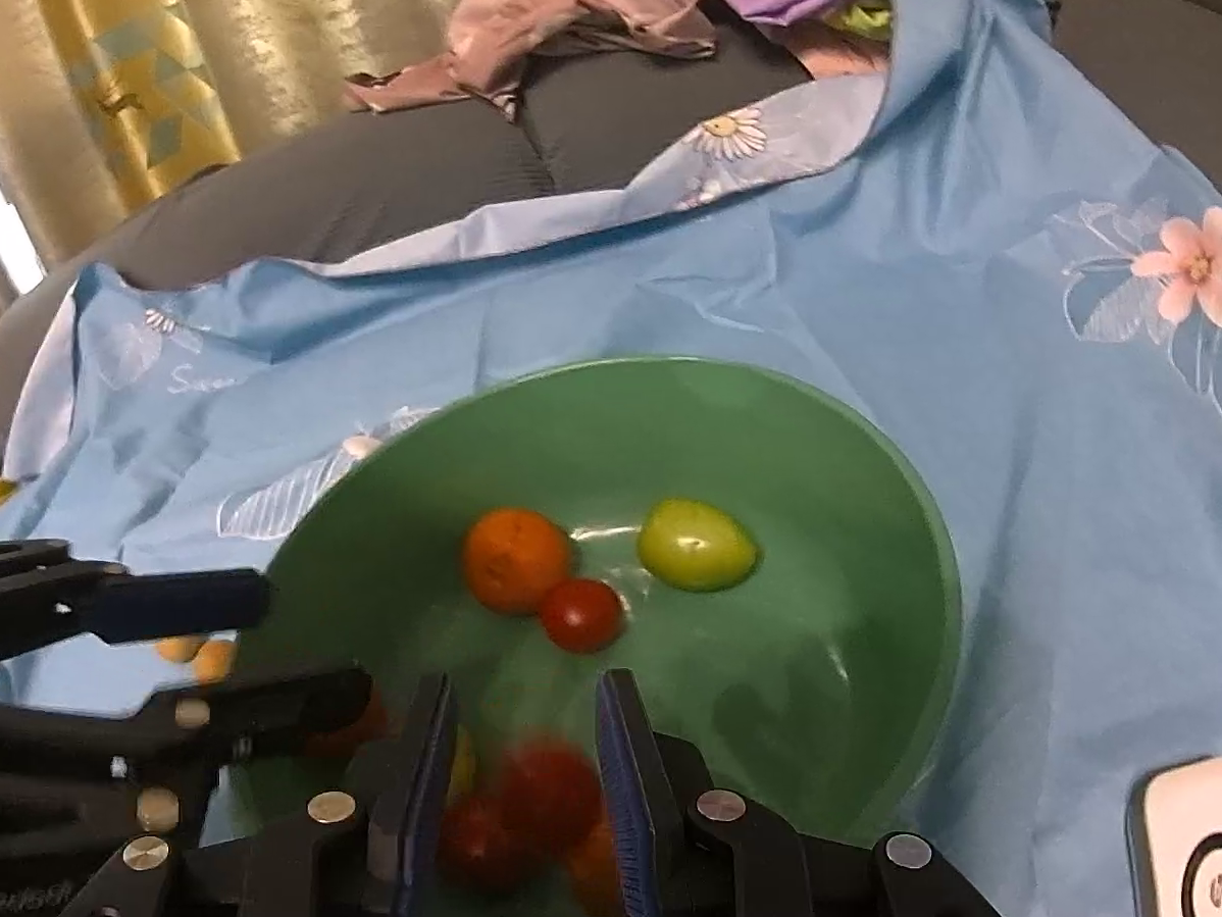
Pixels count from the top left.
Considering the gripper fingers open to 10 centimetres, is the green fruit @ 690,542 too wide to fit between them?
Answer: No
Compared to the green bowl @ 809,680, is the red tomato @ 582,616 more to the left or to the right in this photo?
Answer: Left
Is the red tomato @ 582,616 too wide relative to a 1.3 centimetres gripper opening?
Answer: Yes
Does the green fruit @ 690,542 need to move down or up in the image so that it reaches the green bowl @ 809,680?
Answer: Down
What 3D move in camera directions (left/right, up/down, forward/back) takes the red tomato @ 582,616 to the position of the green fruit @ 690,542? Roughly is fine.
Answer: Right 4 centimetres, up 3 centimetres and forward 0 centimetres
